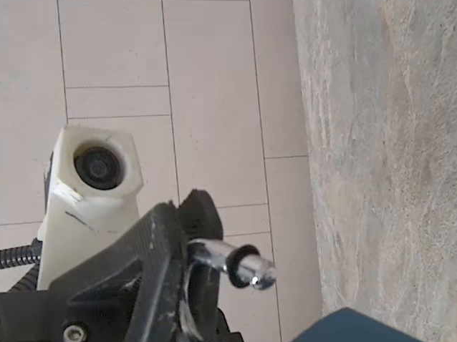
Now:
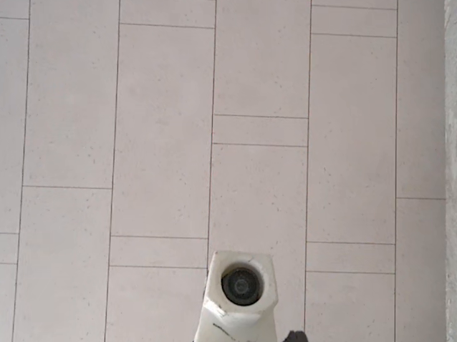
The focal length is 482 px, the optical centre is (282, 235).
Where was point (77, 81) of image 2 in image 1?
out of view
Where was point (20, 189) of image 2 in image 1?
out of view
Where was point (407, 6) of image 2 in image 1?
out of view
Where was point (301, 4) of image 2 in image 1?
out of view
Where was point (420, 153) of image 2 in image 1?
[285, 113]
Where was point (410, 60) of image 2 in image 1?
[266, 23]
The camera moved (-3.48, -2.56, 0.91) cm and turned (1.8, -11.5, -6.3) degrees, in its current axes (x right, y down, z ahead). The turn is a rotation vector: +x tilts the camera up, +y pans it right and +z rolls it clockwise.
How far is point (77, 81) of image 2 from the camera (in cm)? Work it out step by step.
Match in image 1: out of view, so can't triangulate
Depth by eye ≈ 65.1 cm
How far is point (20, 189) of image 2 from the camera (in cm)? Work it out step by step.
Match in image 1: out of view, so can't triangulate
Depth by eye ≈ 64.0 cm
